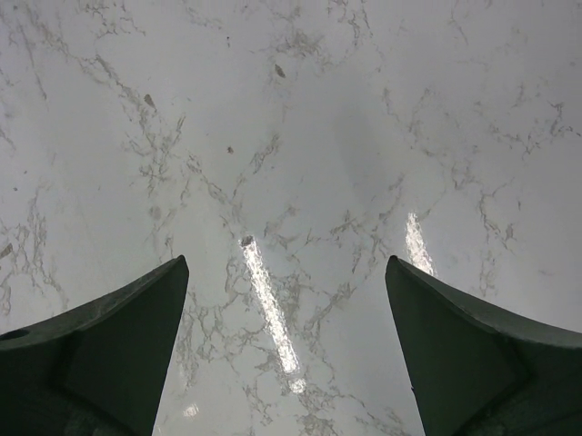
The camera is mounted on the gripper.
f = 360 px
In terms of depth, which comes first from the camera: the spot at (163, 49) or the spot at (568, 259)? Answer in a sentence. Weighing the spot at (163, 49) against the spot at (568, 259) for camera distance, the nearer is the spot at (568, 259).
How far off is the spot at (568, 259) from the spot at (16, 165)? No need to be exact. Answer in a sentence. Between the spot at (16, 165) and the spot at (568, 259), the distance is 0.52 metres.
Identify the one closer to the camera: the spot at (312, 254) or the spot at (481, 336). Answer in a sentence. Checking the spot at (312, 254) against the spot at (481, 336), the one with less depth is the spot at (481, 336).
What's the camera's distance to the spot at (447, 104)? No need to be exact. Answer in a sentence. From the viewpoint of this photo, the spot at (447, 104) is 0.28 metres away.
Please report the distance between the lens and the spot at (16, 165). No need to be exact. Answer in a sentence. The z-distance from the camera to the spot at (16, 165) is 0.38 metres.
For this image, is the spot at (70, 290) less than 0.8 metres away from the camera? Answer yes or no. yes
Distance between the spot at (163, 49) and the spot at (481, 336) please
No need to be exact. Answer in a sentence. The actual distance between the spot at (163, 49) and the spot at (481, 336) is close to 0.35 metres.
